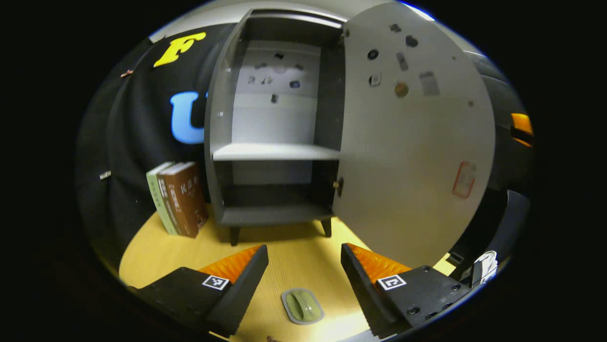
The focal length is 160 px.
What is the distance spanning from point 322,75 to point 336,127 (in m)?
0.334

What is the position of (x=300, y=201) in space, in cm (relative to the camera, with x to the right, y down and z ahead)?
(-0.9, 12.2, 53.0)

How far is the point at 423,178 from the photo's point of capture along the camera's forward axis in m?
0.190

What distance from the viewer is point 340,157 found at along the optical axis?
1.403ft

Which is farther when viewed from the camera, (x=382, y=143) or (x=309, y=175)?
(x=309, y=175)

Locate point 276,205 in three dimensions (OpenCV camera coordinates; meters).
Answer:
(-0.087, 0.129, 0.491)

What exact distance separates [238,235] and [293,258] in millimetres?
190

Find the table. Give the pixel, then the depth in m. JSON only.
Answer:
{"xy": [295, 254], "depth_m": 0.415}

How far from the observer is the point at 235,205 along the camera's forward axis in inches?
17.99

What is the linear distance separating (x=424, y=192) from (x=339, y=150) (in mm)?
296

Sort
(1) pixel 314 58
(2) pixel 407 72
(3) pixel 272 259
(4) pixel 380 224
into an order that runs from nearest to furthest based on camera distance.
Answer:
(2) pixel 407 72 < (4) pixel 380 224 < (3) pixel 272 259 < (1) pixel 314 58

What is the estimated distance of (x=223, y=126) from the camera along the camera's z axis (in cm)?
42.2

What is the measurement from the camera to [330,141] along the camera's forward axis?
512 mm

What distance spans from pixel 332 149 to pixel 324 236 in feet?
1.145

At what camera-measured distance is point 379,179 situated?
0.947 ft

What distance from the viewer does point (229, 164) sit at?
55.2 centimetres

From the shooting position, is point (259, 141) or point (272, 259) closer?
point (272, 259)

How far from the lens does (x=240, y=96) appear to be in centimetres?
55.0
